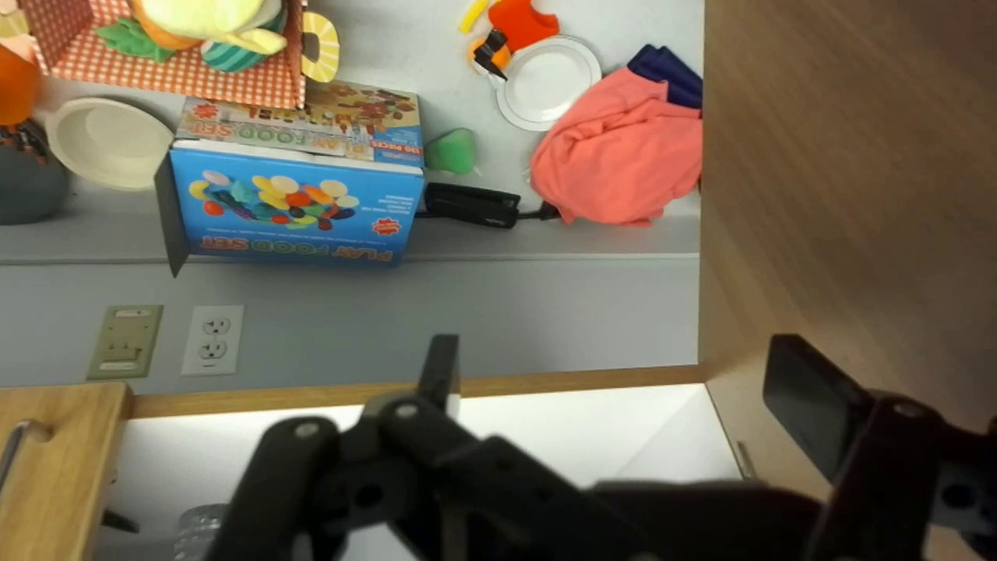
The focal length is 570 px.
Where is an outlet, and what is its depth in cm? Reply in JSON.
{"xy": [213, 336], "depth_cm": 79.1}
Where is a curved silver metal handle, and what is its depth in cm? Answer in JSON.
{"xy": [29, 427], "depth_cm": 33.1}
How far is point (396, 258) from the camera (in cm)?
82.3
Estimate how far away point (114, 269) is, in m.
0.830
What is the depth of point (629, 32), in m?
0.782
